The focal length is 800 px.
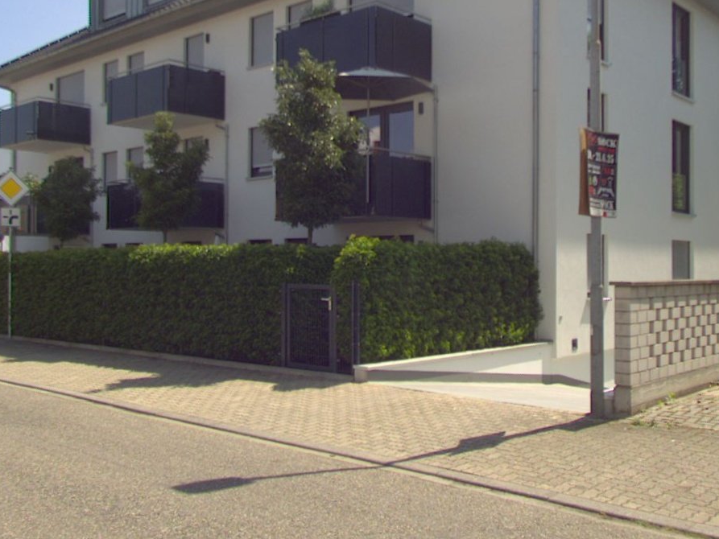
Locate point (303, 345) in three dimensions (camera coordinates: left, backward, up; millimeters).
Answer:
(854, -12128, -1112)

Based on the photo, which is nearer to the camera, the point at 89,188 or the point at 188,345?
the point at 188,345

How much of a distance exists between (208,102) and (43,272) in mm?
6366

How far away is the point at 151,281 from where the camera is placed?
1409cm

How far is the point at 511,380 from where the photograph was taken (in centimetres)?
1244

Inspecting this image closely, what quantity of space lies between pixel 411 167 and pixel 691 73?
835 cm

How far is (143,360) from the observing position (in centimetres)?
1319

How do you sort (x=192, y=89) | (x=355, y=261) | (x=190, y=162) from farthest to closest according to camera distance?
1. (x=192, y=89)
2. (x=190, y=162)
3. (x=355, y=261)

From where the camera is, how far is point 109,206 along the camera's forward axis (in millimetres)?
24685

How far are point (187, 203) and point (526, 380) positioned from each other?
7475 mm

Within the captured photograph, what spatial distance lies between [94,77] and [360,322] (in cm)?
1760

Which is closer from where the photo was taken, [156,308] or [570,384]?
[570,384]

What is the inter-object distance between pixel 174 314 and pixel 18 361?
8.68 feet

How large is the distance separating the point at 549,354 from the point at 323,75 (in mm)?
6258

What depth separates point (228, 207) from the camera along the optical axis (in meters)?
20.7

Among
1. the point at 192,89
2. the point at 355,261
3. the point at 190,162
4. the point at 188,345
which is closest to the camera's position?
the point at 355,261

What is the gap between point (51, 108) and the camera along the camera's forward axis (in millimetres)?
24365

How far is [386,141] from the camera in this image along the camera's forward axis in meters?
17.4

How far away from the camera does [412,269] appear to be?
1173cm

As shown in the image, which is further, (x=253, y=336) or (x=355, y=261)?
(x=253, y=336)

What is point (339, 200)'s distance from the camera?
42.4 ft

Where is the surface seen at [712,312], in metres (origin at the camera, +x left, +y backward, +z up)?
(-4.42, -10.08, -0.52)

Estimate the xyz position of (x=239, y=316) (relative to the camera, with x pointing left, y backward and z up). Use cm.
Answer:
(188, -1259, -71)
